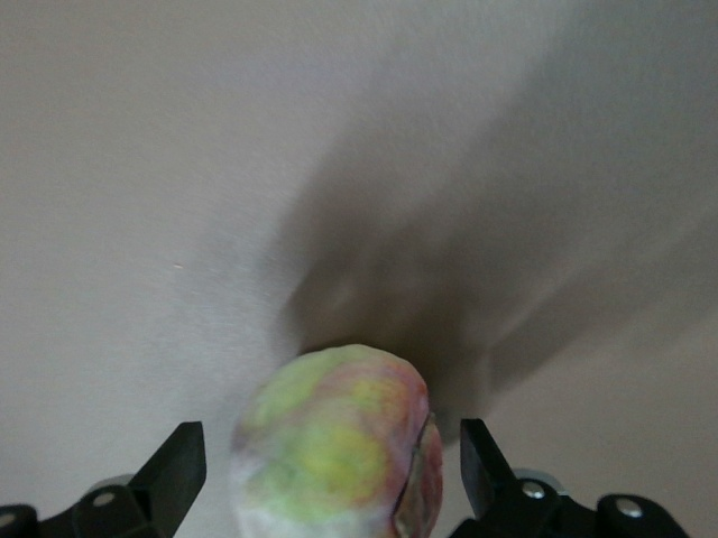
Operator: distance left right from fingers to the yellow-green fruit @ <337, 450>, in cm? Answer in JSON. Use signs: + is right.
Robot: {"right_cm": 0.4}
